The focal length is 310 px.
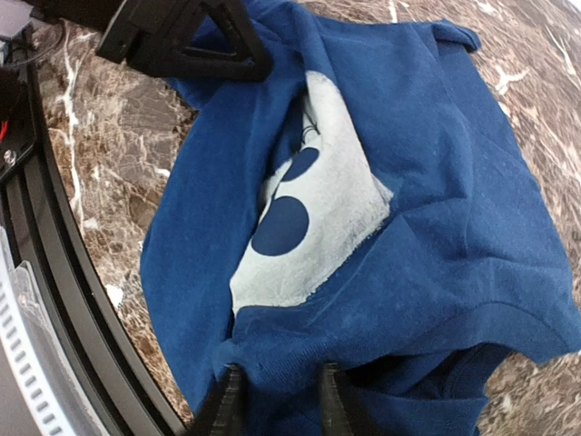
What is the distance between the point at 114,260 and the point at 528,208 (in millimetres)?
280

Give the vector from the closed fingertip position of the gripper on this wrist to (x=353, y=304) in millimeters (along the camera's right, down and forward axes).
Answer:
(25, -22, 11)

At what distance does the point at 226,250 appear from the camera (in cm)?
14.5

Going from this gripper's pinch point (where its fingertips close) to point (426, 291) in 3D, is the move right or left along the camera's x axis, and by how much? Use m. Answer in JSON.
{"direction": "right", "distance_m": 0.055}

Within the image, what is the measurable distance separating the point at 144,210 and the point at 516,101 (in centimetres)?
31.3

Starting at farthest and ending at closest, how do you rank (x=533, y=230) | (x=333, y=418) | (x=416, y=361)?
(x=533, y=230) > (x=416, y=361) > (x=333, y=418)

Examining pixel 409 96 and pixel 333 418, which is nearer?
pixel 333 418

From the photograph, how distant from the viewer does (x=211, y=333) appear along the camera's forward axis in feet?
0.449

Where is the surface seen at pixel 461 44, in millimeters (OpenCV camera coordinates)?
(144, -139, 195)

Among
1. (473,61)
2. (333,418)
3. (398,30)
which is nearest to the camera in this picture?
(333,418)

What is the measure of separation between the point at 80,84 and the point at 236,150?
21.8 cm

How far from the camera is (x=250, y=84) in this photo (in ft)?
0.576

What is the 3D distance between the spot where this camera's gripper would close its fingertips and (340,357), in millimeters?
20

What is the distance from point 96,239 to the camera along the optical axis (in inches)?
7.65

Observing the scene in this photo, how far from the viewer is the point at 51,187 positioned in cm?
21.1

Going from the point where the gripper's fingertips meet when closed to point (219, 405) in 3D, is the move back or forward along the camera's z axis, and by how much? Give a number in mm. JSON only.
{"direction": "back", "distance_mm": 24}

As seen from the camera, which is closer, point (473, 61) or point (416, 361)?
point (416, 361)

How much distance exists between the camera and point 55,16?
105 mm

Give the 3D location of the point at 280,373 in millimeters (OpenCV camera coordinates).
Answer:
(-1, 46, 85)

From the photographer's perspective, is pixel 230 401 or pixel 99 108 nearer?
pixel 230 401

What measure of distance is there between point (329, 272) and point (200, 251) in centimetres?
6.4

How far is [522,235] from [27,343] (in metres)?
0.357

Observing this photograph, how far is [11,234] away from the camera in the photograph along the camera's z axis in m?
0.202

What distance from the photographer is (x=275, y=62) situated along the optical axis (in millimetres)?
181

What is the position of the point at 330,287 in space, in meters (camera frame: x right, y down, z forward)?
(0.021, 0.031, 0.135)

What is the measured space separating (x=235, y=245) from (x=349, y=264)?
54 mm

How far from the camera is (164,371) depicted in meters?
0.166
